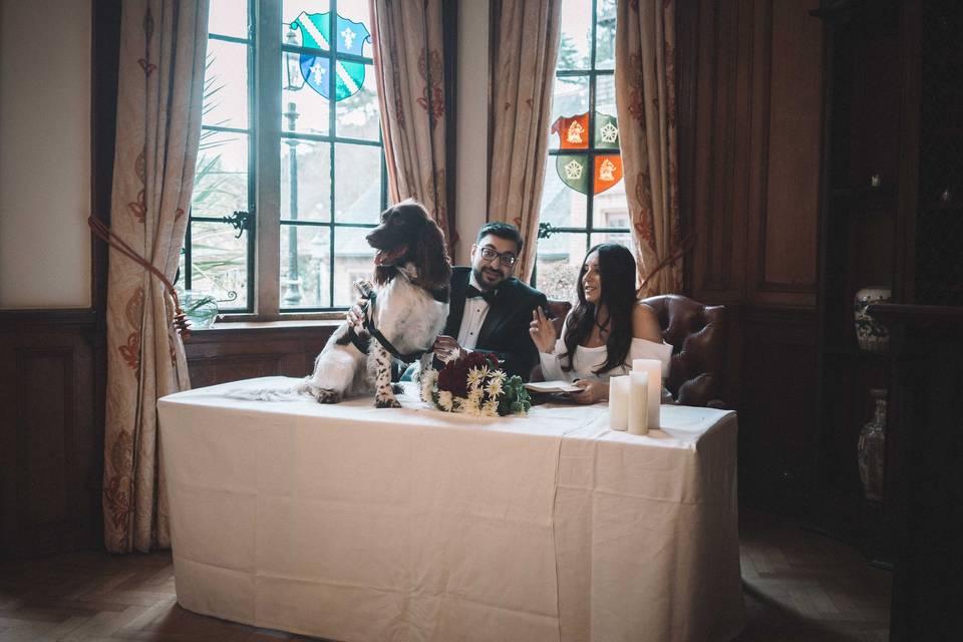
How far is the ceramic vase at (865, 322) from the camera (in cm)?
324.2
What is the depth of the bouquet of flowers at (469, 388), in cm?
224.0
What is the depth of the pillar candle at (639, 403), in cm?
199.0
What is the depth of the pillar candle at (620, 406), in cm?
204.7
